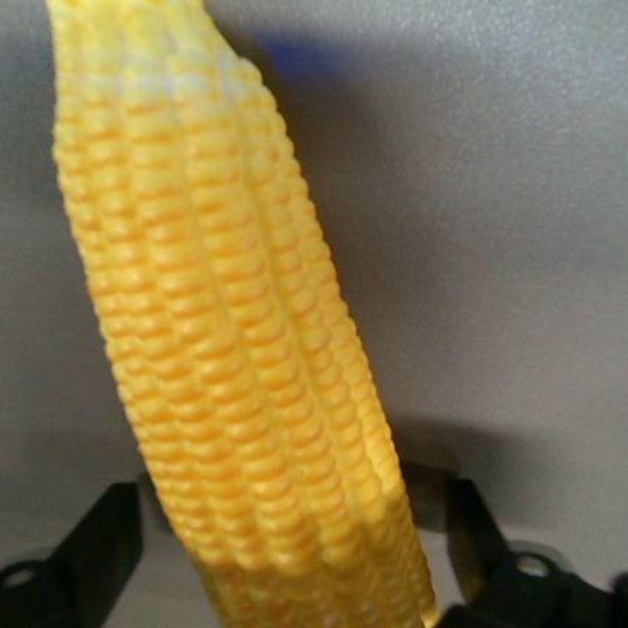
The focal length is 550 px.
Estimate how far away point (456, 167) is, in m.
0.11
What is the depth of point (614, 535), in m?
0.14
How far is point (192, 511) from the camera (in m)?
0.11
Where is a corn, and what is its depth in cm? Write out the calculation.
Pixel: (234, 349)
Edges: (103, 334), (328, 256)
Span in pixels = sqrt((328 - 103)^2 + (334 - 256)^2) = 238 px
Physical span: about 4.3 cm
Depth = focal length * physical span / span in pixels = 550 * 4.3 / 238 = 9.9 cm
